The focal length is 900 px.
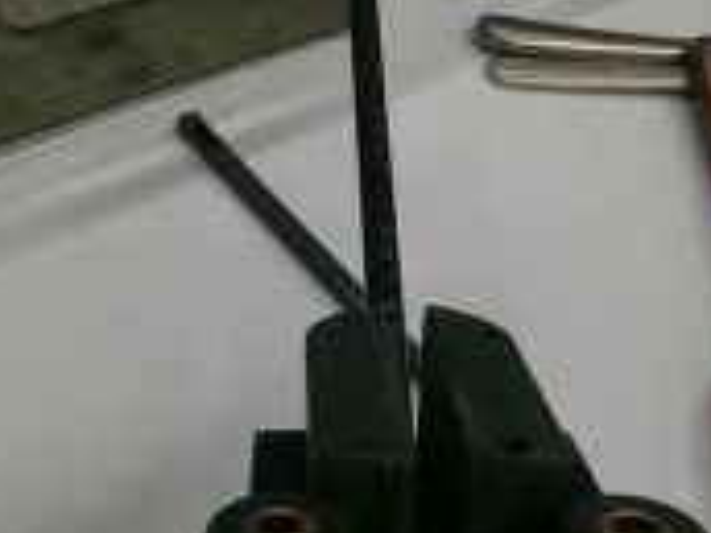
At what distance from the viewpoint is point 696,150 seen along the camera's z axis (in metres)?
0.274

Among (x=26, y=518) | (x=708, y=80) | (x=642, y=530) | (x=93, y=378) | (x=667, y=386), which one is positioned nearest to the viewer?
(x=642, y=530)

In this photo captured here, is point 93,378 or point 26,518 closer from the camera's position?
point 26,518

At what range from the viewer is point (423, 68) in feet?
0.912

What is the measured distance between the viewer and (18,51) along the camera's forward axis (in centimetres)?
20.8

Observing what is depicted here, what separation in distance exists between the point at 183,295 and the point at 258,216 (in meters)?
0.031

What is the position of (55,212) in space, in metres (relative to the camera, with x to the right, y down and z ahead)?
(-0.074, -0.013, 0.218)

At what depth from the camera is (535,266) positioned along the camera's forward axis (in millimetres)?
233

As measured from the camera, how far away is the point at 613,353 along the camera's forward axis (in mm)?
218

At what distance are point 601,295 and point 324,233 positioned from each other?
7.2 cm

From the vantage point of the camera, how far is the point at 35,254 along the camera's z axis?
8.24 inches

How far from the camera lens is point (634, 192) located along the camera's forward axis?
0.257 m

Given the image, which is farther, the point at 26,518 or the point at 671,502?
the point at 671,502

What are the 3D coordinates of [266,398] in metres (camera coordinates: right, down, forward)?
(-0.020, 0.029, 0.194)

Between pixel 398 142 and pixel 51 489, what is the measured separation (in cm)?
13.4

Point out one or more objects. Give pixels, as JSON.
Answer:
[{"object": "thin black chopstick", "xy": [369, 142]}]

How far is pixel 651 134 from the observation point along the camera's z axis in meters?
0.275

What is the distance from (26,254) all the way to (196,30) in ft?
0.246
